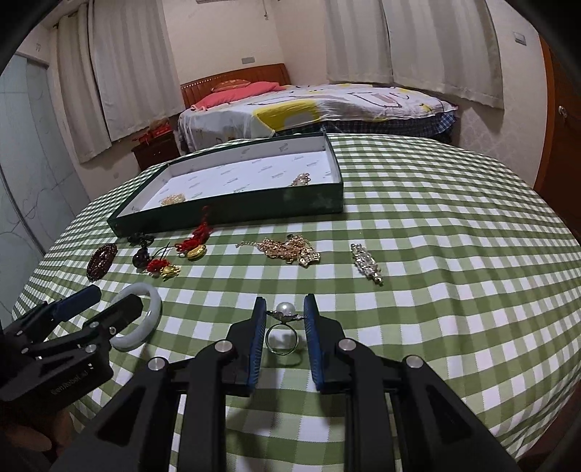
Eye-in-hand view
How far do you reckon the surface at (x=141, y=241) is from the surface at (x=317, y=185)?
around 22.7 cm
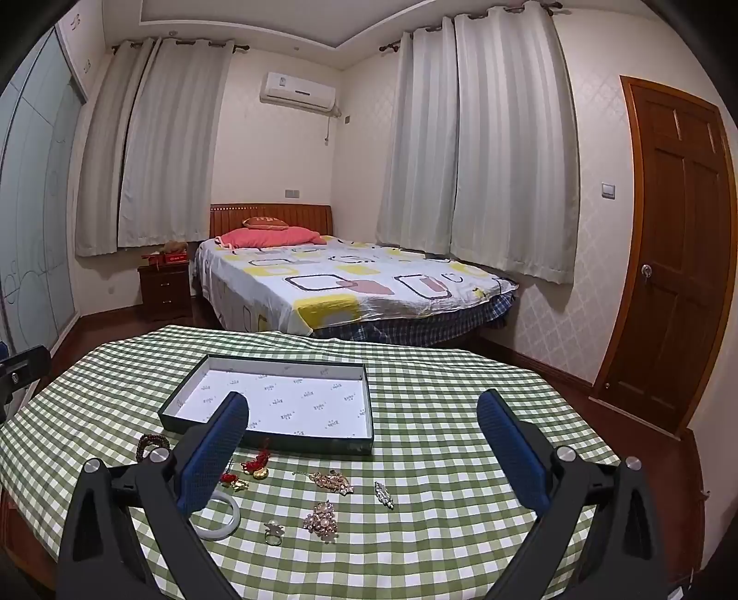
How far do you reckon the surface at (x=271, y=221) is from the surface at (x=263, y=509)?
around 245.3 cm
